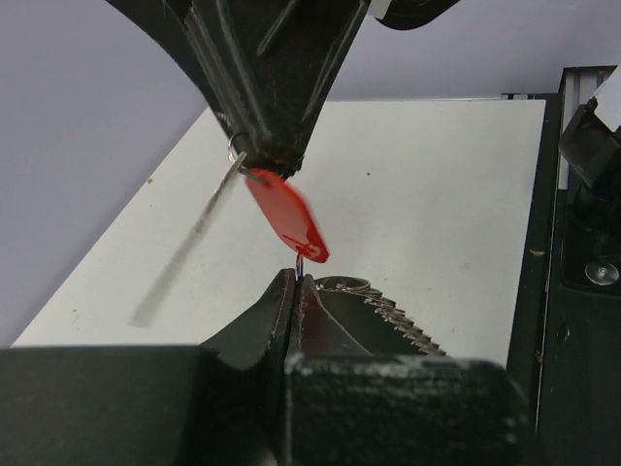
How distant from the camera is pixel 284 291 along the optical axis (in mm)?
119

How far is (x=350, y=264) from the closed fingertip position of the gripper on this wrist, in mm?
375

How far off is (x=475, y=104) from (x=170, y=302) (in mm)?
591

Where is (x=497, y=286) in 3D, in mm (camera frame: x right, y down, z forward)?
(219, 57, 440)

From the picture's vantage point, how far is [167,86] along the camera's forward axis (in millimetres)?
824

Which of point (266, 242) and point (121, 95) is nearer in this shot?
point (266, 242)

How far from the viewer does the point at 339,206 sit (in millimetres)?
590

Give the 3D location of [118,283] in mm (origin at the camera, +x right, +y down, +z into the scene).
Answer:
(-315, 77, 630)

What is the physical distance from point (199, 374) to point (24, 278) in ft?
2.45

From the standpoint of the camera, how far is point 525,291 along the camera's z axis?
0.43 metres

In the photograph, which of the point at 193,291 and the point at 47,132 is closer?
the point at 193,291

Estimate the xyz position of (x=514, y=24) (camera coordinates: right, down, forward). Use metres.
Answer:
(0.321, -0.331, 0.587)

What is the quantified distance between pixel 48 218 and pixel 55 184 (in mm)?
59

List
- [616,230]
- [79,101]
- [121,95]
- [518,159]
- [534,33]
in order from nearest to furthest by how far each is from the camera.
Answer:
[616,230] < [518,159] < [534,33] < [79,101] < [121,95]

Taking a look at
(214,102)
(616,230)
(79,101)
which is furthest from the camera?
(79,101)

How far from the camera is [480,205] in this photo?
0.52 metres

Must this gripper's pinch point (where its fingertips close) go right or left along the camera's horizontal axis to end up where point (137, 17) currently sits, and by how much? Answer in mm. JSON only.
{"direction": "left", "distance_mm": 61}

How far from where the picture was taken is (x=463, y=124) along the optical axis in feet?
2.03

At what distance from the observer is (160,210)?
0.72 meters

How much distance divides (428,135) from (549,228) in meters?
0.25

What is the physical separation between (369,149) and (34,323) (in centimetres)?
63.5

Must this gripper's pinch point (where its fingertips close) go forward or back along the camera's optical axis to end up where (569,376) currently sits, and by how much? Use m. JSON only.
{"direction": "forward", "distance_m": 0.217}

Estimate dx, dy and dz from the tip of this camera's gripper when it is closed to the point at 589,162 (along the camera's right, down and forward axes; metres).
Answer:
(0.279, -0.090, 0.218)

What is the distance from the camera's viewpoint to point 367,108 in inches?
28.46

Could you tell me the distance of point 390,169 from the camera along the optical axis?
60.6cm

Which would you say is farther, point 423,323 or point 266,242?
point 266,242

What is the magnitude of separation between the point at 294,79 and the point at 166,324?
50.4 centimetres
